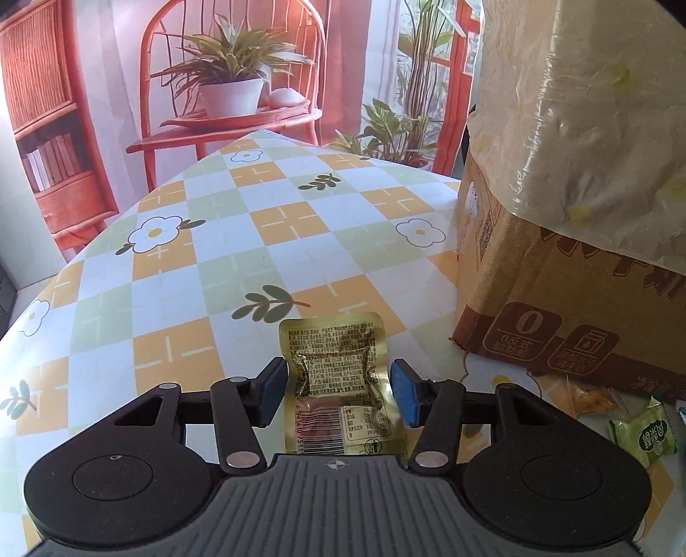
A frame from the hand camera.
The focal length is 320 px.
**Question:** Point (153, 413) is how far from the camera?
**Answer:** 7.8 cm

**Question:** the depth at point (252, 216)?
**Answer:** 27.8 cm

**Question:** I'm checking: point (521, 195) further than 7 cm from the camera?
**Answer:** yep

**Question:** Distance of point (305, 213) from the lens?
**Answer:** 28.0 cm

